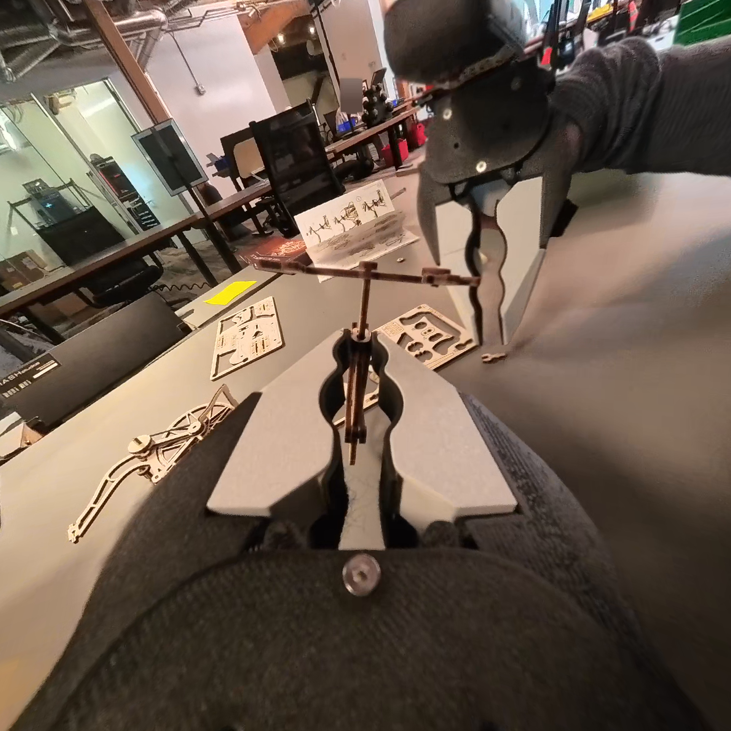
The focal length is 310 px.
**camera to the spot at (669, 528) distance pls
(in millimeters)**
128

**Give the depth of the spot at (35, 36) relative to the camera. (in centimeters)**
339.5

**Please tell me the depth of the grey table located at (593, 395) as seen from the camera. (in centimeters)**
18.2

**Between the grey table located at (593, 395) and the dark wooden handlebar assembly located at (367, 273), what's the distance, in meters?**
0.157

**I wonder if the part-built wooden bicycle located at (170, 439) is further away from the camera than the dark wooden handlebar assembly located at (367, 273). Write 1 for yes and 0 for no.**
1

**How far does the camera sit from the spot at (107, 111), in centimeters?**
467.6

